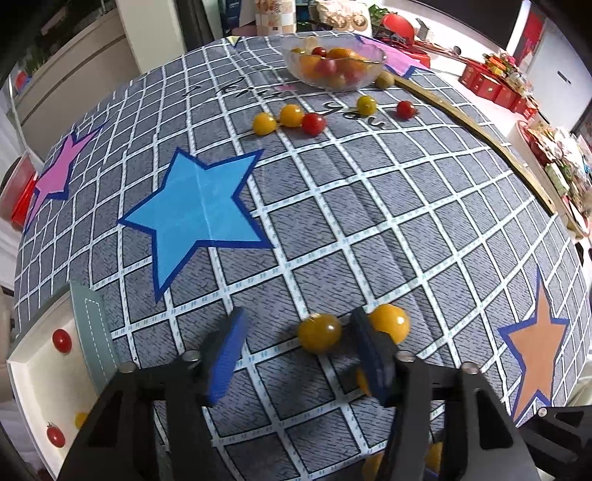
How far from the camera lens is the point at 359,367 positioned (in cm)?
11.3

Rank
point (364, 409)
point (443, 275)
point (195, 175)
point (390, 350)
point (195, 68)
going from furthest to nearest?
1. point (195, 68)
2. point (195, 175)
3. point (443, 275)
4. point (364, 409)
5. point (390, 350)

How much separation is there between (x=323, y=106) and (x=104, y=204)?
238 mm

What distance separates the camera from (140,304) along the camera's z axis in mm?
125

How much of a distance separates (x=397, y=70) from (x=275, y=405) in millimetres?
434

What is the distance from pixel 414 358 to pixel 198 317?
116 mm

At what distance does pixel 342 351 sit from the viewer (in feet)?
0.385

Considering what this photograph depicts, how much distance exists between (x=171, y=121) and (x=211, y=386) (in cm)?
25.8

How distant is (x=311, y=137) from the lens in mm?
178

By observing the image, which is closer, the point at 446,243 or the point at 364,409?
the point at 364,409

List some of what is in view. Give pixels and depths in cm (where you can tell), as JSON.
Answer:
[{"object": "white tray", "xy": [41, 374]}, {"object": "yellow tomato", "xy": [319, 332], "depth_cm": 10.6}]

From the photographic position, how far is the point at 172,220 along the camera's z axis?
0.486 ft

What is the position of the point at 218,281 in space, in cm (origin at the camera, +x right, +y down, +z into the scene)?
(-4.8, 1.7, 13.2)

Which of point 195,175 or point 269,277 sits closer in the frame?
point 269,277

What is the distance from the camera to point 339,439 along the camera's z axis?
97mm

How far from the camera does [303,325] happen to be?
0.110 m

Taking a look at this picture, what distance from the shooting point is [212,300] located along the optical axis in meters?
0.128

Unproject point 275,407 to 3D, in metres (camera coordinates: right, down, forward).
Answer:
(-0.013, 0.086, 0.105)
